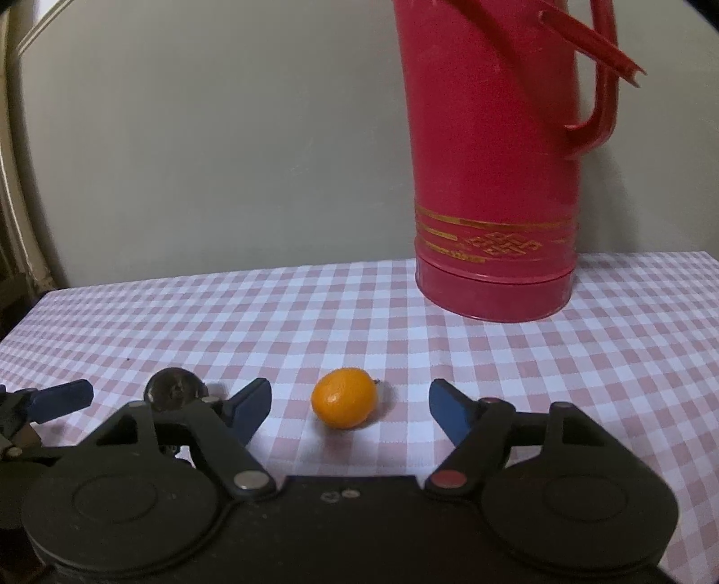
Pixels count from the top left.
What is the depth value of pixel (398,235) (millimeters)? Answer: 361 mm.
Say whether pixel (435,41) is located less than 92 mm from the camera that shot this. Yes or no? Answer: No.
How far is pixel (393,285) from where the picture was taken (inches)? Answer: 12.0 in.
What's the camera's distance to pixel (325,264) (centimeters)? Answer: 39.3 cm.
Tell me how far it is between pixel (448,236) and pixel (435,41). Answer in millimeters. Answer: 140 mm.
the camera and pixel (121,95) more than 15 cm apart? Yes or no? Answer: Yes.
